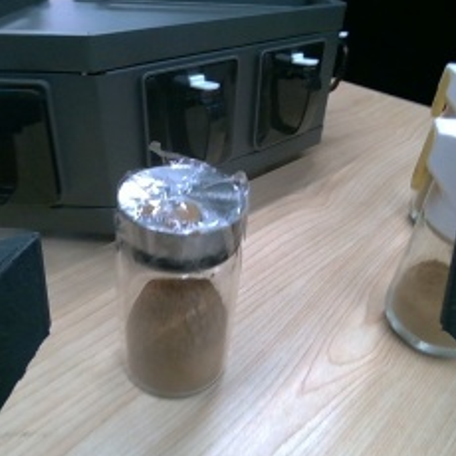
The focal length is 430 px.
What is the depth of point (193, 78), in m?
0.302
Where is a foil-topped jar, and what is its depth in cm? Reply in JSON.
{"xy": [181, 201], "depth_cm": 19.1}
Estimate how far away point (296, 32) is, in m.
0.354
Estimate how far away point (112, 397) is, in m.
0.230
